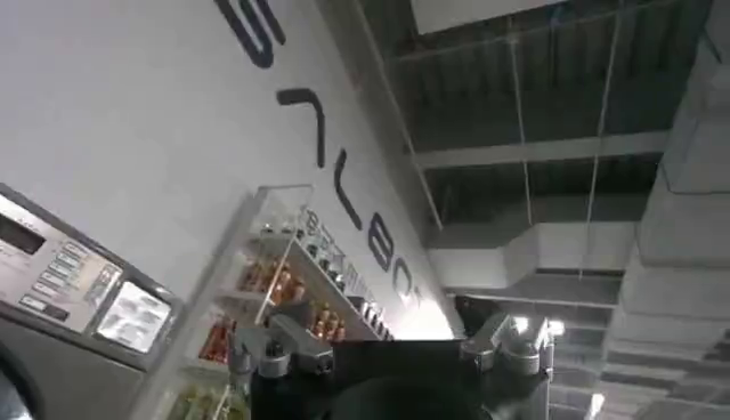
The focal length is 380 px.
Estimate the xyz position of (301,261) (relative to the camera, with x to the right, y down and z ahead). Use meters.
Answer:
(-0.353, 0.230, 1.967)

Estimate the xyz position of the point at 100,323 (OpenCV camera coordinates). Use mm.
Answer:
(-402, 158, 559)

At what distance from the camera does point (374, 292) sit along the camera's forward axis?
11.874 feet

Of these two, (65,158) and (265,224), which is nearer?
(65,158)

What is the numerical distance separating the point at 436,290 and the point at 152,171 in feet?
15.767

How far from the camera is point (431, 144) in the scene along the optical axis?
440.5 cm

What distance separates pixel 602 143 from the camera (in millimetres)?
3641

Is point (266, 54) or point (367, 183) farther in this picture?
point (367, 183)

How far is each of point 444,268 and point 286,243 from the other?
4.000 metres

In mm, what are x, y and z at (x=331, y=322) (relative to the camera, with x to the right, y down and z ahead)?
(-225, 616, 2228)

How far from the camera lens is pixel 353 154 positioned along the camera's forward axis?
3269 mm

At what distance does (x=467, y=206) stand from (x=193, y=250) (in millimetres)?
4319

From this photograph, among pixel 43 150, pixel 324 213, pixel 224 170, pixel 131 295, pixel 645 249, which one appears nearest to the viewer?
pixel 131 295

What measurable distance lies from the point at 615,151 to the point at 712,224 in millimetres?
1036

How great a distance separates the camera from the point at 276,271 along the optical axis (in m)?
1.745

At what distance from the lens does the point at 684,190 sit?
3181 mm

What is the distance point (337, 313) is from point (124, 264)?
1944mm

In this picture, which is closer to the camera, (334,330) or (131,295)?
(131,295)

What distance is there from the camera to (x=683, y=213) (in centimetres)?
339.7

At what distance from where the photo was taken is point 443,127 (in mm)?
4507

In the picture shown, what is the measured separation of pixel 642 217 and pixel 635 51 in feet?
6.042

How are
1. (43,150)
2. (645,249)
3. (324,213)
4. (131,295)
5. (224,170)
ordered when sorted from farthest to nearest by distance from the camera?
1. (645,249)
2. (324,213)
3. (224,170)
4. (43,150)
5. (131,295)

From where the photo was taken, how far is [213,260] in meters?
1.833
